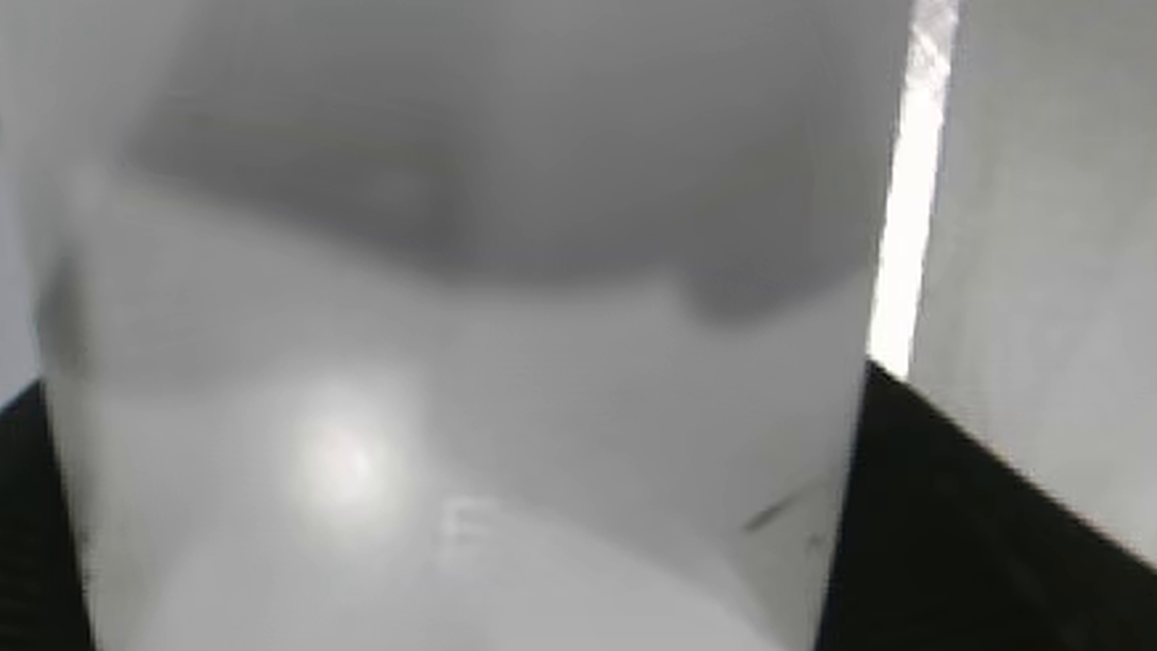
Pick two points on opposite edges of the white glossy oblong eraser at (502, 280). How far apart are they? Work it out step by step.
True size ≈ 6.1 cm
Edges: (43, 280), (869, 280)
Apparent size = 869 − 43 = 826 px
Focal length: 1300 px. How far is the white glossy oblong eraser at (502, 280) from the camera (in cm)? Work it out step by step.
Distance = focal length × true size / apparent size = 1300 × 6.1 / 826 = 9.6 cm
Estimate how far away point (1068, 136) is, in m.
0.141
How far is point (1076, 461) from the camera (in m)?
0.165
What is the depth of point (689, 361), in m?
0.097
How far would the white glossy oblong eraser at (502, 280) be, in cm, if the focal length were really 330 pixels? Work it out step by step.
Distance = focal length × true size / apparent size = 330 × 6.1 / 826 = 2.4 cm
